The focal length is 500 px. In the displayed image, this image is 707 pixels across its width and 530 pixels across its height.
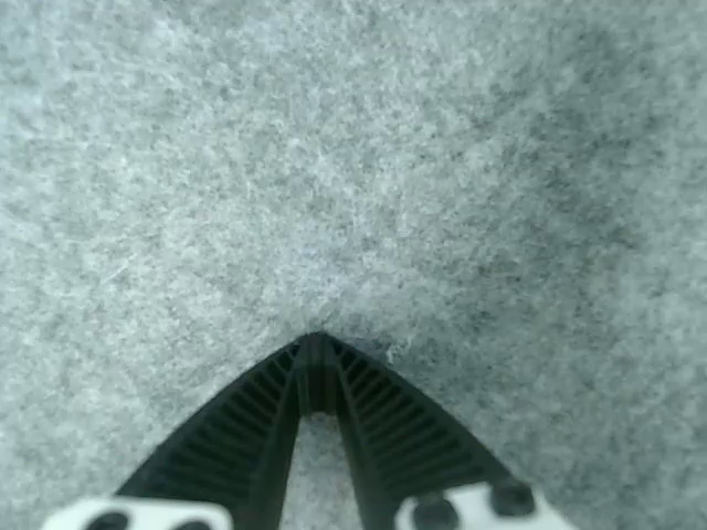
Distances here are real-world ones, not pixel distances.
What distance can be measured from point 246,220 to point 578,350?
0.330 ft

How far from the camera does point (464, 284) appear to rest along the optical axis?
13.9cm

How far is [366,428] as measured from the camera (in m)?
0.09

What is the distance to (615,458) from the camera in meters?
0.15

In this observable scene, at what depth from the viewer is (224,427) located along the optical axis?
0.311 feet

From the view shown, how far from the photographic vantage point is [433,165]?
133 mm

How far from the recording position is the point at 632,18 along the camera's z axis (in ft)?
0.43

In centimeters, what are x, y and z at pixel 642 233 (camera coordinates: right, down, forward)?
(8.1, -0.9, 13.9)

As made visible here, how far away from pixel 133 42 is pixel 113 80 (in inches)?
0.41

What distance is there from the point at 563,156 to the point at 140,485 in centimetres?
12.4

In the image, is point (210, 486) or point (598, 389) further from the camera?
point (598, 389)

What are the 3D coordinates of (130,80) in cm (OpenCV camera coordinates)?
(-5.5, -4.6, 12.5)

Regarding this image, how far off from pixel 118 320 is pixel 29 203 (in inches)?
1.48

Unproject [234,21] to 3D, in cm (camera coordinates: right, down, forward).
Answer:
(-2.9, -6.1, 12.4)

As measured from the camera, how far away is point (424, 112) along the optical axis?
131mm

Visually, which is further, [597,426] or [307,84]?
[597,426]

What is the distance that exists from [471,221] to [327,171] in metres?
0.04

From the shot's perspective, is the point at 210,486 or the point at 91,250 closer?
the point at 210,486

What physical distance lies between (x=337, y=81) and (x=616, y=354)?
0.360 ft

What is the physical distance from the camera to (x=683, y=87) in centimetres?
13.4

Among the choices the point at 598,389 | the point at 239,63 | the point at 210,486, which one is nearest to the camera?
the point at 210,486

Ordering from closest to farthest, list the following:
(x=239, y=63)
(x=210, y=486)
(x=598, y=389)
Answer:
(x=210, y=486)
(x=239, y=63)
(x=598, y=389)

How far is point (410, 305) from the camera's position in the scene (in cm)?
14.0
